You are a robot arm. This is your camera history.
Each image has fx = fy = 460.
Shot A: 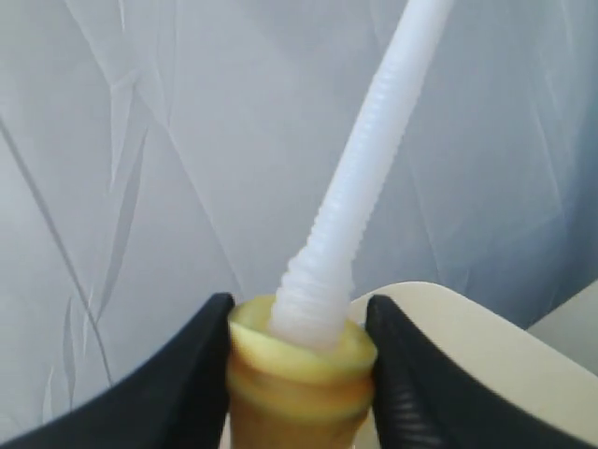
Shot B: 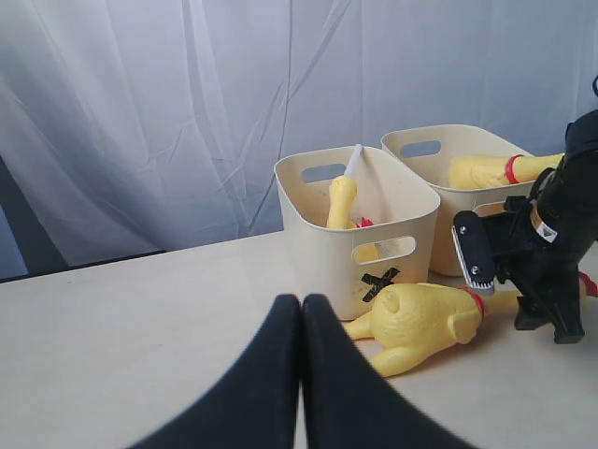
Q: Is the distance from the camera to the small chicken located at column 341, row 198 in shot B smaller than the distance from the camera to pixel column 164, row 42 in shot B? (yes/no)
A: Yes.
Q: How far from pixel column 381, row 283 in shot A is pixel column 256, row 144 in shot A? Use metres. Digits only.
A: 0.26
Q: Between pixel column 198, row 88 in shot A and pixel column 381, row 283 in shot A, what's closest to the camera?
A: pixel column 198, row 88 in shot A
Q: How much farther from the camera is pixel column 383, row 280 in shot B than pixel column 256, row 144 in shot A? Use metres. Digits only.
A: 0.08
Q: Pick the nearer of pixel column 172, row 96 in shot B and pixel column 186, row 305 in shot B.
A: pixel column 186, row 305 in shot B
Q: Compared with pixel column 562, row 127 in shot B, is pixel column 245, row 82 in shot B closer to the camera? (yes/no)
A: Yes.
